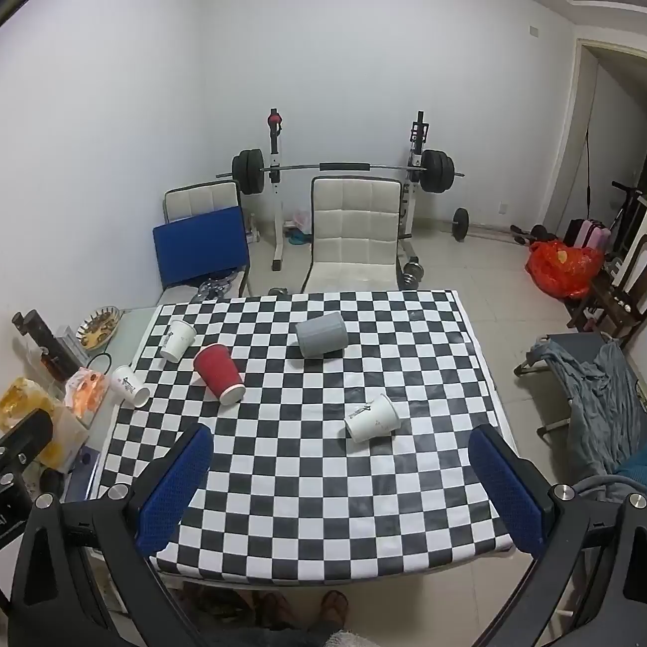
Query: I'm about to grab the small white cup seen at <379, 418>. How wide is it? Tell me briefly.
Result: Approximately 6.4 cm.
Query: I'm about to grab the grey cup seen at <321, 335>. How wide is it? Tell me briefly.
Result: Approximately 10.6 cm.
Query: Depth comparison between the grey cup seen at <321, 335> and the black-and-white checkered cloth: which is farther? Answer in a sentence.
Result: My answer is the grey cup.
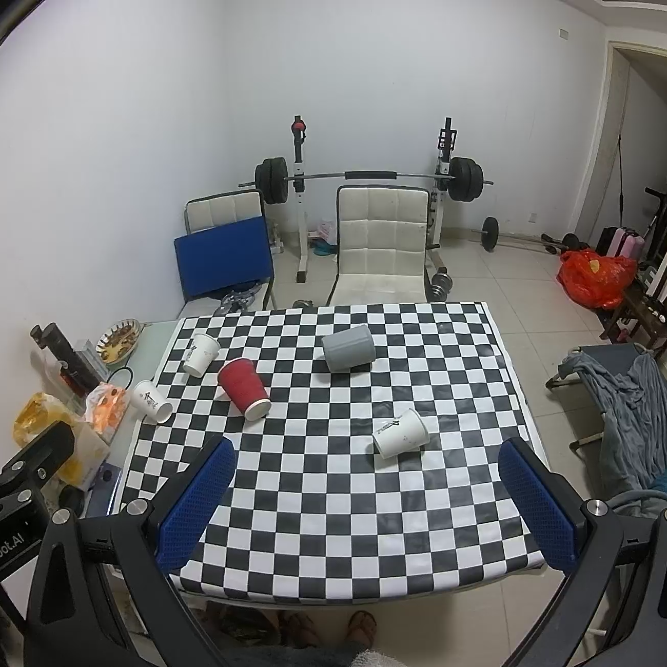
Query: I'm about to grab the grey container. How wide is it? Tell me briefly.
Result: Approximately 10.7 cm.
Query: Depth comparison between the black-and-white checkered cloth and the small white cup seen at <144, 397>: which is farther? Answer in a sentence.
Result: My answer is the small white cup.
